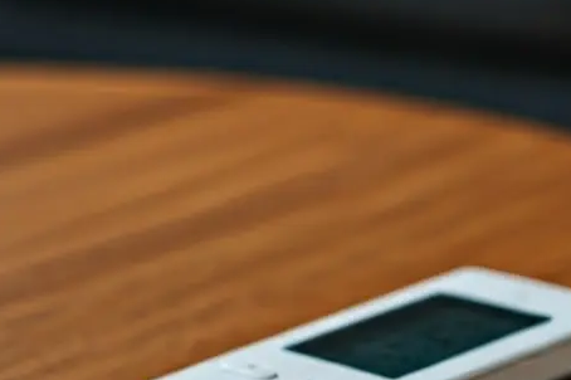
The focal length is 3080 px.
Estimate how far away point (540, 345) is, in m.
0.613
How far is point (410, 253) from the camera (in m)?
0.716
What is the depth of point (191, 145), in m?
0.811
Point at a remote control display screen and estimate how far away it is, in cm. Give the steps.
Location: (415, 335)
Edges: (289, 347), (543, 316)
Size in the image = sqrt((543 - 289)^2 + (347 - 316)^2) = 256 px
Real size ≈ 5.2 cm
Distance from the camera = focal length * real size / size in the image = 3080 * 5.2 / 256 = 62.6 cm
